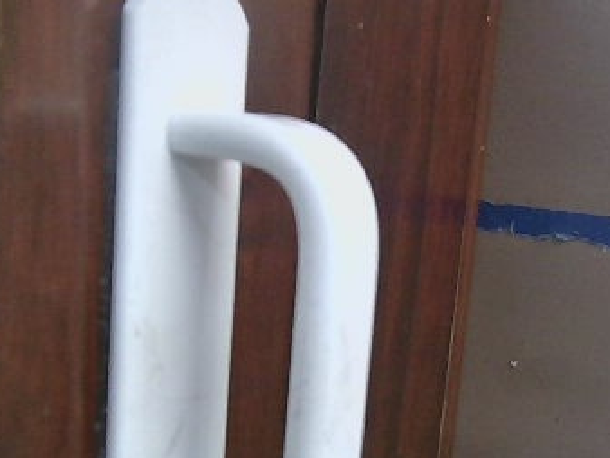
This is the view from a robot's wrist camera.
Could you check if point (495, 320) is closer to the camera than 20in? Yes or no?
Yes.
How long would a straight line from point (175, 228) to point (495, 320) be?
About 6.7in.
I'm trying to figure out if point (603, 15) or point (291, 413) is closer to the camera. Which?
Point (291, 413).
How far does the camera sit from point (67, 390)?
About 4.8in.
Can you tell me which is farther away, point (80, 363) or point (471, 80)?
Point (471, 80).
